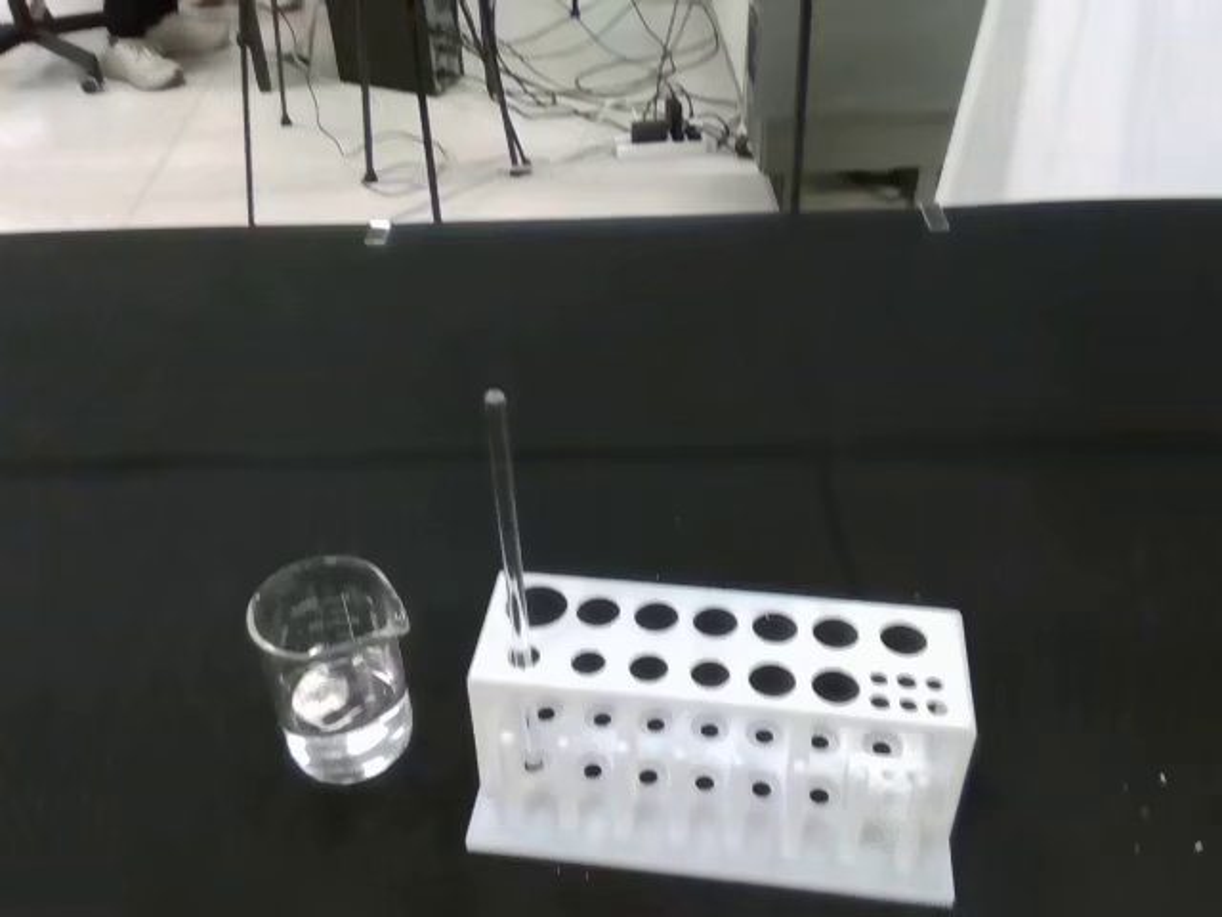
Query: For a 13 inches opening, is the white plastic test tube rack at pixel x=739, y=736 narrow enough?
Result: Yes.
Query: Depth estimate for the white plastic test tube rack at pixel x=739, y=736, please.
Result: 53.1 centimetres.
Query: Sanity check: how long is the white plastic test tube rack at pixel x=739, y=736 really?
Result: 22.5 centimetres.
